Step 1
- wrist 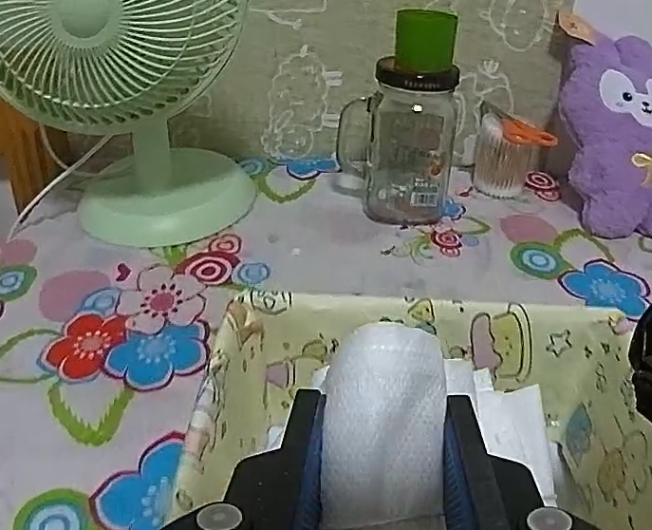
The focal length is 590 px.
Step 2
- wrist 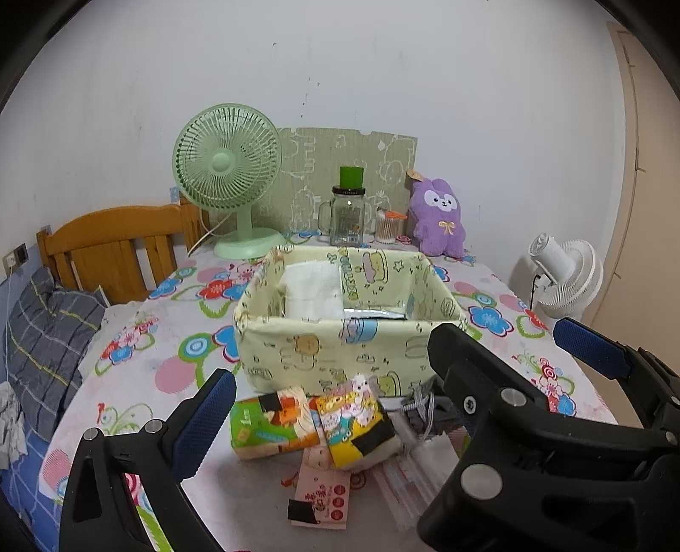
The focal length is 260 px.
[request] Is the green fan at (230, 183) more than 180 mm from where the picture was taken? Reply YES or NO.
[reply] YES
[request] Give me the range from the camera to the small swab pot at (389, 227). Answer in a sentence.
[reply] The camera sees the small swab pot at (389, 227) at a depth of 620 mm.
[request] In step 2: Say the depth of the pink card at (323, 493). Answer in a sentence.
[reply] The distance between the lens and the pink card at (323, 493) is 155 mm.
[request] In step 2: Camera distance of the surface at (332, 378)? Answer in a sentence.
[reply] From the lens, the surface at (332, 378) is about 225 mm away.
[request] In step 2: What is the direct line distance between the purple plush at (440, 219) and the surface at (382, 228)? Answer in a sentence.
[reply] The estimated distance from the surface at (382, 228) to the purple plush at (440, 219) is 145 mm.
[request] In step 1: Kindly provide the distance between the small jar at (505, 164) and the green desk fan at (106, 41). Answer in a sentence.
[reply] The distance of the small jar at (505, 164) from the green desk fan at (106, 41) is about 391 mm.
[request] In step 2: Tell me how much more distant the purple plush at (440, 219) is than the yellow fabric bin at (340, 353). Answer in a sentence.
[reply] The extra depth of the purple plush at (440, 219) over the yellow fabric bin at (340, 353) is 362 mm.
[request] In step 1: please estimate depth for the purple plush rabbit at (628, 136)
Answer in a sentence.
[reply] The purple plush rabbit at (628, 136) lies at roughly 496 mm from the camera.
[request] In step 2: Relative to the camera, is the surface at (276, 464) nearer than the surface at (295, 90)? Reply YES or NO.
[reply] YES
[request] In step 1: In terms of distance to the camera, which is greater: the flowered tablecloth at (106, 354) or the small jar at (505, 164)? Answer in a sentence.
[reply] From the camera's viewpoint, the farther of the flowered tablecloth at (106, 354) and the small jar at (505, 164) is the small jar.
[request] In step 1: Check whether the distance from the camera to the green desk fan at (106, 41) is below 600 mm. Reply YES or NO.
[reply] YES
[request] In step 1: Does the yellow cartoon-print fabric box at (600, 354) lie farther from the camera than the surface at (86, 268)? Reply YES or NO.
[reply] NO
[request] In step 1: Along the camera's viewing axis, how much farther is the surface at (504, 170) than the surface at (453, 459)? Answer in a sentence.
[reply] Seen from the camera, the surface at (504, 170) lies further off than the surface at (453, 459) by about 464 mm.
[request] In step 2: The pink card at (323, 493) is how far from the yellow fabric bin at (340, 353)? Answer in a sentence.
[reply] The yellow fabric bin at (340, 353) and the pink card at (323, 493) sit about 115 mm from each other.
